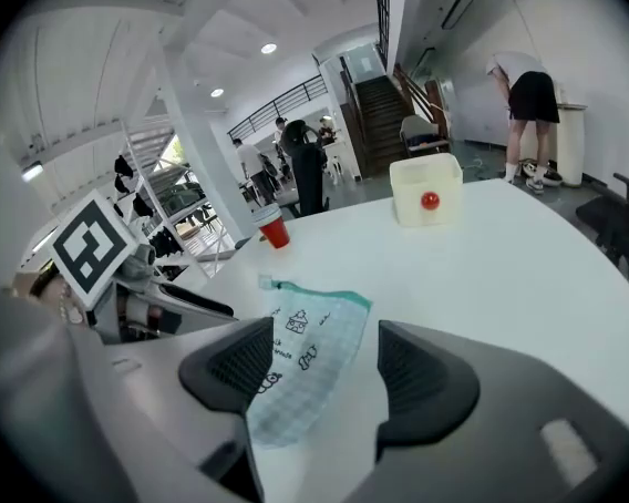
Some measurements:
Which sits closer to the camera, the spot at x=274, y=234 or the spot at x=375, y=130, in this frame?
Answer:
the spot at x=274, y=234
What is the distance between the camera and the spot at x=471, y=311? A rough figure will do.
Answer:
approximately 124 mm
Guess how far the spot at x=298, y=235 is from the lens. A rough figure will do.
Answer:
approximately 446 mm
